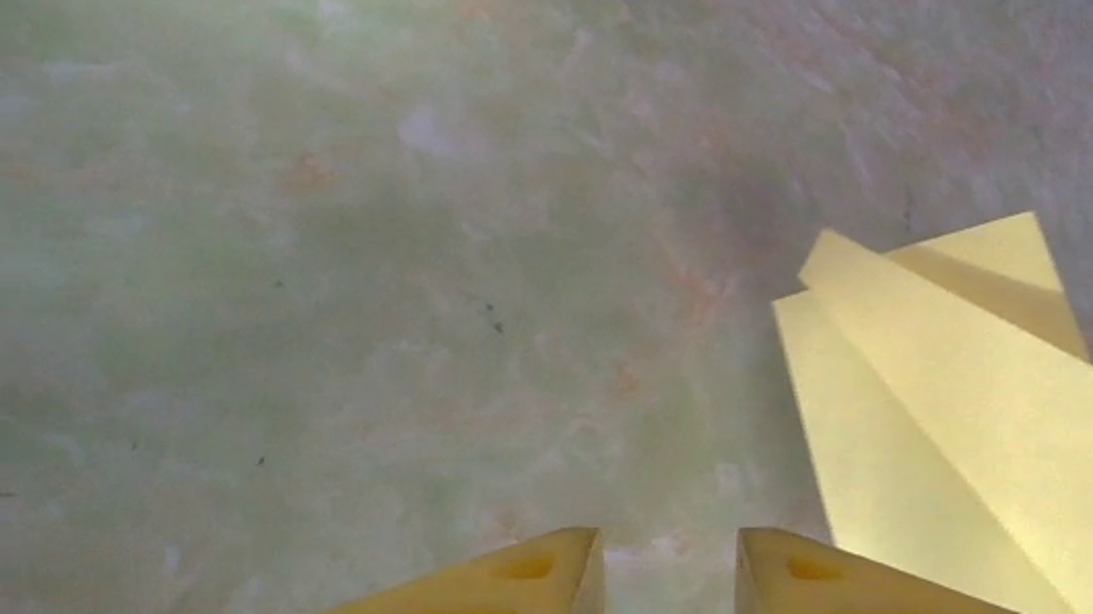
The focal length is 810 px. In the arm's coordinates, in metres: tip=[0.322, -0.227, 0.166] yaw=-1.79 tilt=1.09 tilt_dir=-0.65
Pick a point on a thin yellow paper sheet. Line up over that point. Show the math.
Thin yellow paper sheet: at (959, 326)
Going straight down, the gripper lands at: (301, 570)
Offset right in the image ≈ 0.157 m
Offset up in the image ≈ 0.076 m
Image right, in the arm's axes = (cos(yaw), sin(yaw)) = (cos(-1.79), sin(-1.79)) = (-0.217, -0.976)
Image up, in the arm's axes = (-sin(yaw), cos(yaw)) = (0.976, -0.217)
Move = offset right · image right + offset up · image up = 0.157 · (-0.217, -0.976) + 0.076 · (0.976, -0.217) = (0.040, -0.170) m
Goal = tip + move = (0.322, -0.227) + (0.040, -0.170) = (0.362, -0.397) m
Length of the move = √(0.040² + (-0.170)²) = 0.175 m
Lined up to begin with (within 0.02 m)? 0.175 ≥ 0.02, so no
